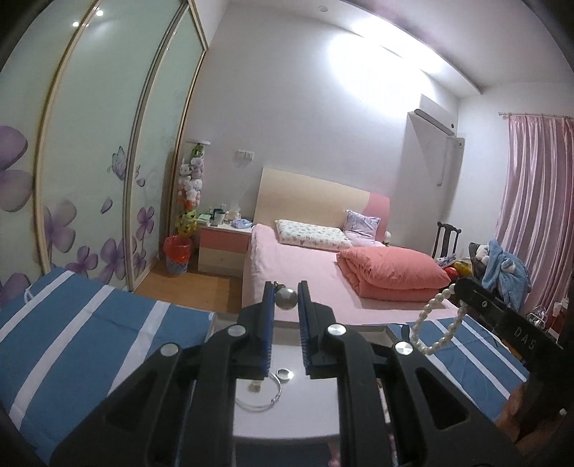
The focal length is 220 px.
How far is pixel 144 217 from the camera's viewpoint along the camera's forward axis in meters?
1.478

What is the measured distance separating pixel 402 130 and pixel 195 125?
93.38 inches

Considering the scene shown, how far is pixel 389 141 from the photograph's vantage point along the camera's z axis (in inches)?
88.39

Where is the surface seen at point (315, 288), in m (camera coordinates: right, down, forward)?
(0.168, 0.308, 1.228)

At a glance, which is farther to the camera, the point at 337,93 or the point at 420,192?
the point at 420,192

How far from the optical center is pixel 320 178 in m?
2.239

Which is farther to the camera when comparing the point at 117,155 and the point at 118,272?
the point at 118,272

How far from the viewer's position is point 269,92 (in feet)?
6.283

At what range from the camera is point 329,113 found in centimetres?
206.9

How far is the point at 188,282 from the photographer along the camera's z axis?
171.9 centimetres

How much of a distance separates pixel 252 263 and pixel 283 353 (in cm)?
119.9

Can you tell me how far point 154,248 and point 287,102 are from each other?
1.941 m

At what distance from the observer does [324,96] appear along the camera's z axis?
2.006 m

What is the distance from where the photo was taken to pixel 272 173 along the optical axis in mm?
2117

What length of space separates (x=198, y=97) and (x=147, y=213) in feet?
4.196

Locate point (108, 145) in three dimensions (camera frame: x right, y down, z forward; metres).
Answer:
(-0.969, -0.483, 0.835)

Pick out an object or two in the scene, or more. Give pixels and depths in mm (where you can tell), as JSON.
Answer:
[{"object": "round silver pendant", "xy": [286, 299], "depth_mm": 122}, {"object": "small ring", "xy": [283, 375]}, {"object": "thin bangle", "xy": [263, 395]}]
